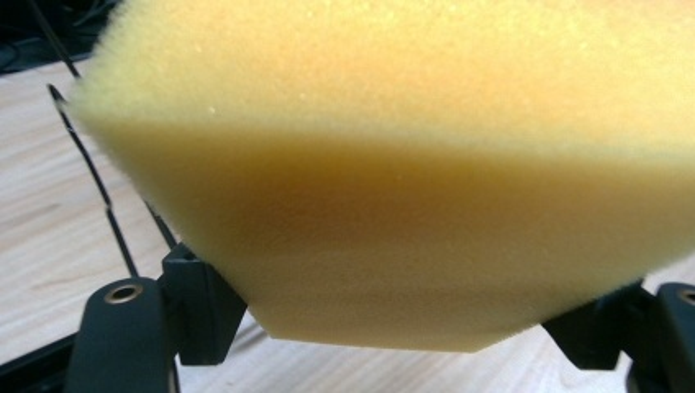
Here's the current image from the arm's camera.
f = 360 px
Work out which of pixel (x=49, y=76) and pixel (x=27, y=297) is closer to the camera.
Pixel (x=27, y=297)
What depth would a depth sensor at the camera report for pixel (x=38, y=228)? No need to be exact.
Approx. 23 cm
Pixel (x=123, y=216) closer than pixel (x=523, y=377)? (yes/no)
No
